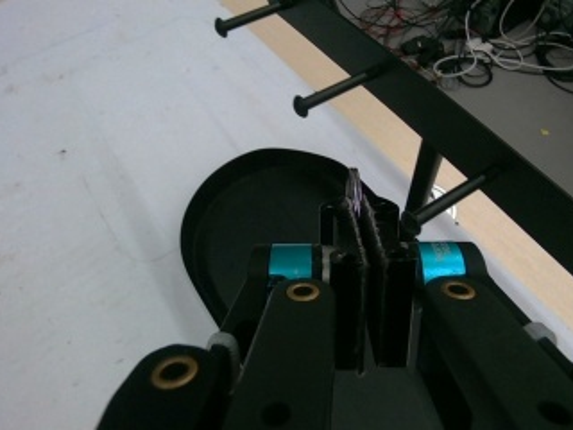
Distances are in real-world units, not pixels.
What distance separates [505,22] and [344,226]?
5.341ft

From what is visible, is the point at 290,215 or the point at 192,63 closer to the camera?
the point at 290,215

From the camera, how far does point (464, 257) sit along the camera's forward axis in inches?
3.35

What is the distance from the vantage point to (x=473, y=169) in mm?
142

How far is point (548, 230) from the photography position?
127 millimetres

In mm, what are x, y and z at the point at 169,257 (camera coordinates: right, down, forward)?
(-98, 36, 336)

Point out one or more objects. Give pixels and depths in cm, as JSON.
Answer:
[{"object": "black oval tray", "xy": [231, 206], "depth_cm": 35.4}]

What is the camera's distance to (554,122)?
122.3 cm

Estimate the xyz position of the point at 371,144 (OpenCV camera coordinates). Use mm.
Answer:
(84, -69, 377)

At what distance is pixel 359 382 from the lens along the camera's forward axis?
271 millimetres

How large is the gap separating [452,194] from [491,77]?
1.47m

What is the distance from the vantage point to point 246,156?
1.119 ft

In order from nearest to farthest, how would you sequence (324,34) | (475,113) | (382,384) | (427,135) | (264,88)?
(427,135), (324,34), (382,384), (264,88), (475,113)

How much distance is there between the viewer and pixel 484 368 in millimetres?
52

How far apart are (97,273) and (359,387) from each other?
23.0cm

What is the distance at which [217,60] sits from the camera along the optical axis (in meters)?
0.46

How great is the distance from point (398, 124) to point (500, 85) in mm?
1180

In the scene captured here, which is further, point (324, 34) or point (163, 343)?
point (163, 343)
